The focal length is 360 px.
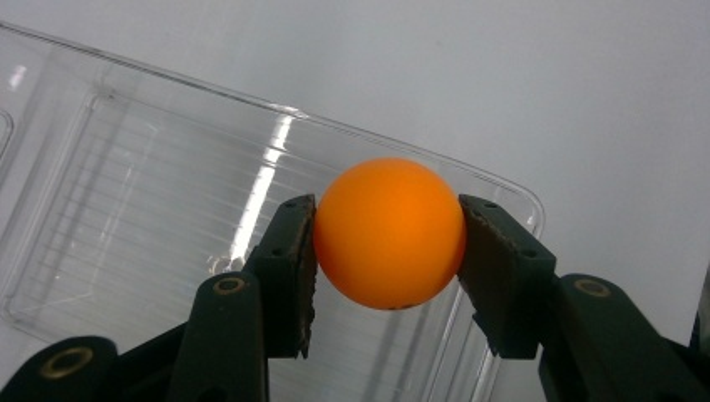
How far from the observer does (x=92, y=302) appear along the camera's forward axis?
220mm

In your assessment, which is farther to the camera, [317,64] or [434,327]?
[317,64]

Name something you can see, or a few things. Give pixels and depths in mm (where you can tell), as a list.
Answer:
- orange ball (389, 231): 70 mm
- clear bin (143, 191)

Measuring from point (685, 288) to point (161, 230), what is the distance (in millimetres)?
298

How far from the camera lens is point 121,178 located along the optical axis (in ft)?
0.740

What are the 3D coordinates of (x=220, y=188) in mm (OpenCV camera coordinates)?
(-82, -8, 220)

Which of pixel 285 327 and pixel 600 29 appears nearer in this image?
pixel 285 327

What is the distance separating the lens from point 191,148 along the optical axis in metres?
0.224

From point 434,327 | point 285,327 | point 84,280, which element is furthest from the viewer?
point 84,280

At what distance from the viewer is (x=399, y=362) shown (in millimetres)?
200

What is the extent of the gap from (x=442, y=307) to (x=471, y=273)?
0.126 metres

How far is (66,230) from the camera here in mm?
226

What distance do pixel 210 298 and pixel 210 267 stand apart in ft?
0.538

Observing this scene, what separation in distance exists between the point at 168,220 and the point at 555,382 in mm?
217

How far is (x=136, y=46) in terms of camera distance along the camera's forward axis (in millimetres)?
235

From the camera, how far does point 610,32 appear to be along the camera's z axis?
212 millimetres

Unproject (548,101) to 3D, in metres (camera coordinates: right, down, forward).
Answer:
(0.113, -0.059, 0.212)

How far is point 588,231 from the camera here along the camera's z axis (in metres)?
0.202
